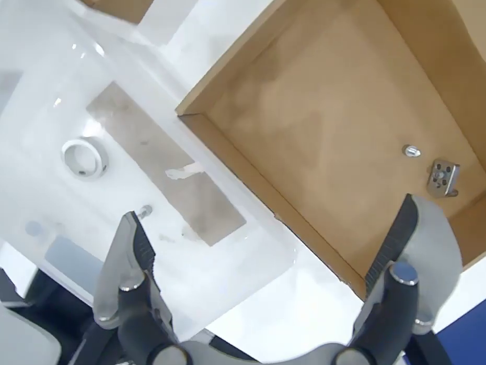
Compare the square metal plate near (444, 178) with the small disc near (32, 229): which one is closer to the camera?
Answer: The small disc.
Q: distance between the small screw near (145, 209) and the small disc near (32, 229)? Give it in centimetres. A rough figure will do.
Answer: Around 11 centimetres.
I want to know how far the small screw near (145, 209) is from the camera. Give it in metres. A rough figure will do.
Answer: Around 0.31 metres.
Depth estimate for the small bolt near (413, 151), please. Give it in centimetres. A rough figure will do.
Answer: Around 28 centimetres.
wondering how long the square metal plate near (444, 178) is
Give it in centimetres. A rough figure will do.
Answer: Around 4 centimetres.
